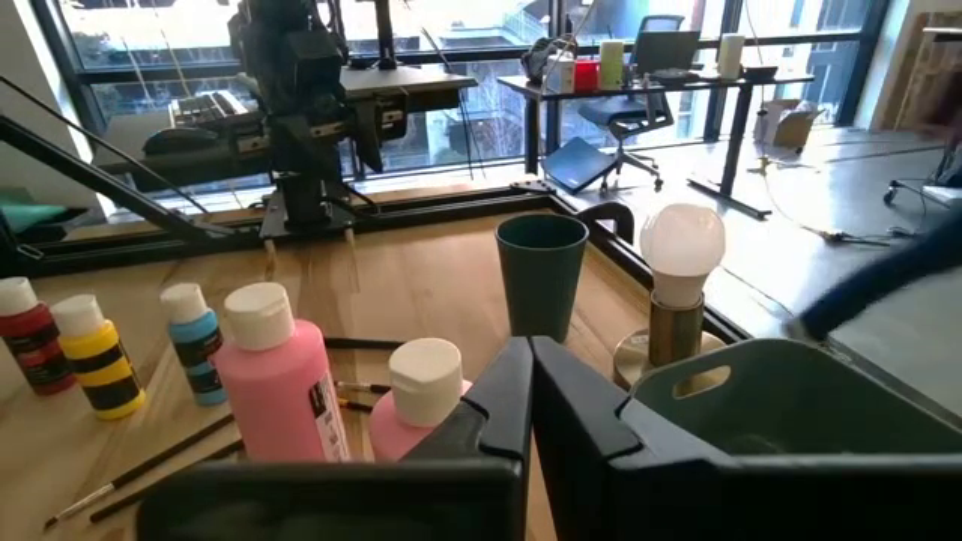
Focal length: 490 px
Input: If I stand where the camera is, which way do I move my hand to go from the white cap at (426, 359) to the pink bottle at (272, 361), right or left?
Output: Left
Input: Moving the small blue bottle at (196, 331) away from the photo's centre by pushing: which side is the pusher on, right or left?
Output: Right
Input: Putting the white cap at (426, 359) and the small blue bottle at (196, 331) in a lunchbox without changing their sideways order in the image, on which side does the white cap at (426, 359) end up: left or right?
Output: Right
Input: Would a student be correct in claiming the camera is closer to the pink bottle at (272, 361) than to the small blue bottle at (196, 331)?
Output: Yes
